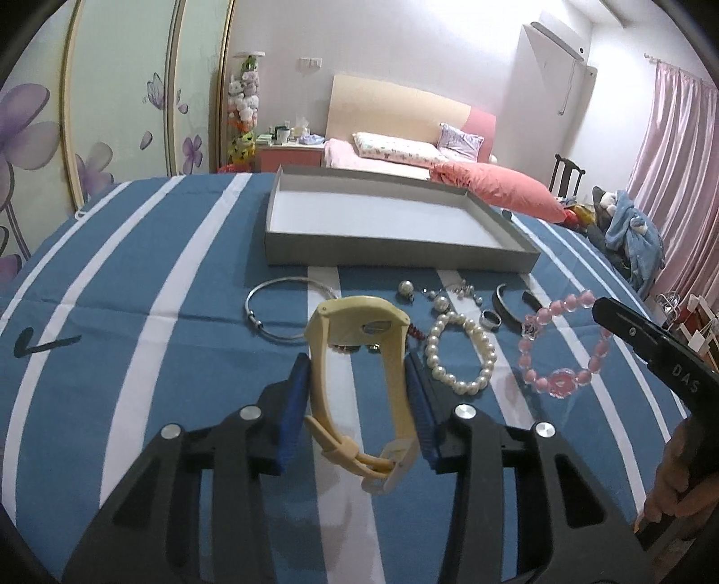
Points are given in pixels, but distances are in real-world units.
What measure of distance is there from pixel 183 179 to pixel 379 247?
39.3 centimetres

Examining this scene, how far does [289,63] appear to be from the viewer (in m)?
1.525

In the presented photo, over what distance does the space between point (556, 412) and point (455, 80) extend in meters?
2.583

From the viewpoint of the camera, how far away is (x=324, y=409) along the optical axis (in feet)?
0.340

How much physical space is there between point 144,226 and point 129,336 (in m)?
0.185

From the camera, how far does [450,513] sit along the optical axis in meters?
0.112

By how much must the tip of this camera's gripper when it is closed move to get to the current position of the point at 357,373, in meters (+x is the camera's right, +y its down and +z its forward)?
(-0.001, 0.019, 0.047)

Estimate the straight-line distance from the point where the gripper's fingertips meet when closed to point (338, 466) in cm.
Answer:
6.1

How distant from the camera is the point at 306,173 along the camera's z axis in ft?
1.258

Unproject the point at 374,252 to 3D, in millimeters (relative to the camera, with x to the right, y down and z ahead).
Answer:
(14, -38, 254)

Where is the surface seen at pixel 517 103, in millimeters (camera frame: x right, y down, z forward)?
(1545, -1847, 1877)

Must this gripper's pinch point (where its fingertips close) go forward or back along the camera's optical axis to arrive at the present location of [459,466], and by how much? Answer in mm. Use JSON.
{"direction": "back", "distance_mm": 66}

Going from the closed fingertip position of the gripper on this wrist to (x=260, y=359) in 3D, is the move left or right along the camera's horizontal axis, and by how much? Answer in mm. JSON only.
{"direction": "left", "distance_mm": 65}

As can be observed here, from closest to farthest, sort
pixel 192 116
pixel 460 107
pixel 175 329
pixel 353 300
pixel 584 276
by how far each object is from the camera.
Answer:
pixel 353 300 < pixel 175 329 < pixel 584 276 < pixel 192 116 < pixel 460 107

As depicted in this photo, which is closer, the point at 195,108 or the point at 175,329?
the point at 175,329

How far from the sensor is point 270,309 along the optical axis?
206 mm

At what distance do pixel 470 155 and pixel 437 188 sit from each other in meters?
2.052

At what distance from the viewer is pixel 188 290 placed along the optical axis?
0.203m

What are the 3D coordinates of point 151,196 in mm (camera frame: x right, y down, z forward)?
(-330, -154, 329)

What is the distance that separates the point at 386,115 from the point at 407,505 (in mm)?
2356

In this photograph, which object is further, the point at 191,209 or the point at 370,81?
the point at 370,81

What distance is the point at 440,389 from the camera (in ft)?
0.295

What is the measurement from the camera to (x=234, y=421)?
2.72 inches

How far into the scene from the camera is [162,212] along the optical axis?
0.965 ft

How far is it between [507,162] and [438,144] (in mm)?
891

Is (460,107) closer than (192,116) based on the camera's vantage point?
No

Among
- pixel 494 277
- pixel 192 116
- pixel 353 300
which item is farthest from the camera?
pixel 192 116
